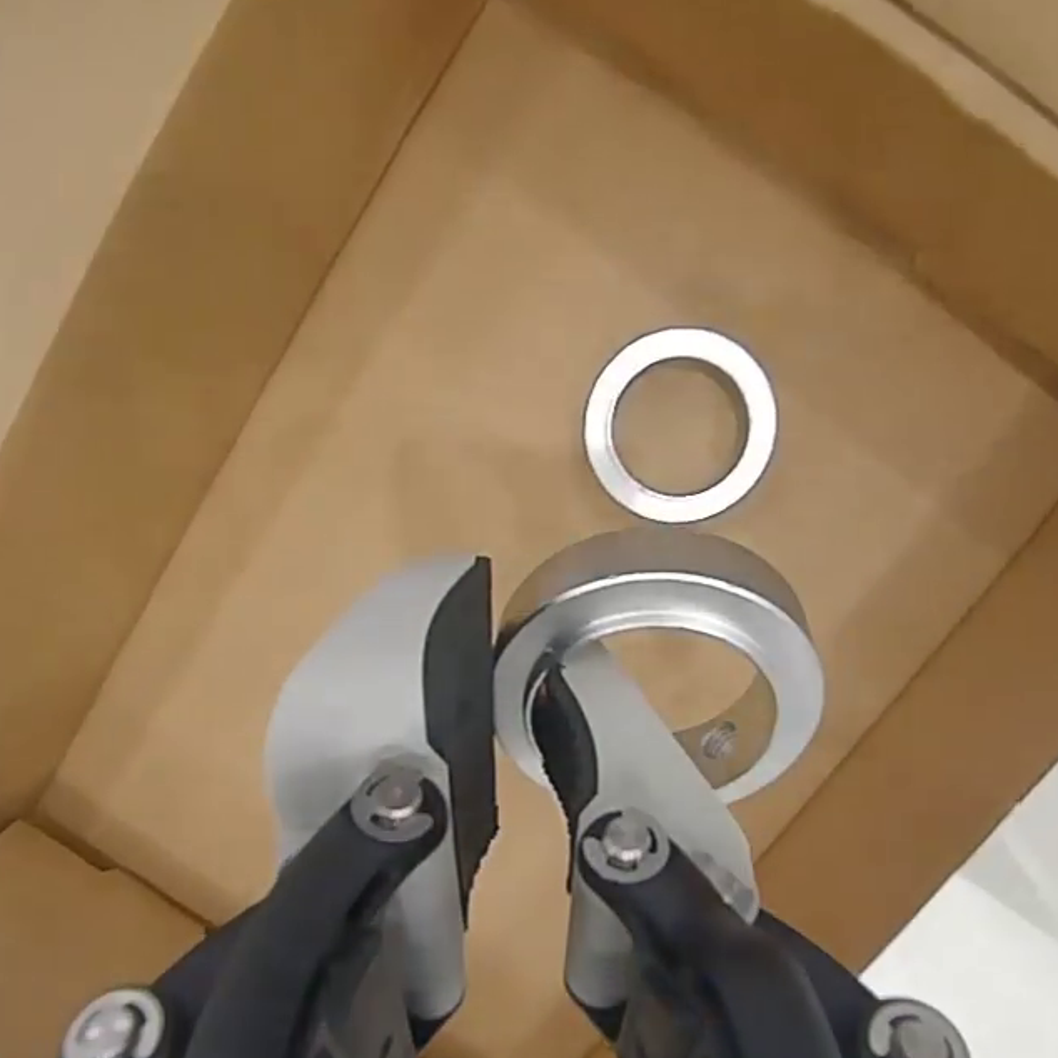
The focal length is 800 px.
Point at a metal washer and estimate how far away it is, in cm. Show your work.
Location: (706, 347)
Endpoints: (584, 424), (776, 424)
Apparent span = 776 − 584 = 192 px
Real span ≈ 4.9 cm
Depth = focal length × real span ÷ apparent span = 800 × 4.9 ÷ 192 = 20.4 cm
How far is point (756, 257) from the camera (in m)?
0.21
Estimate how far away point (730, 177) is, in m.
0.20
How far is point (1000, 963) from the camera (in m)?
0.24
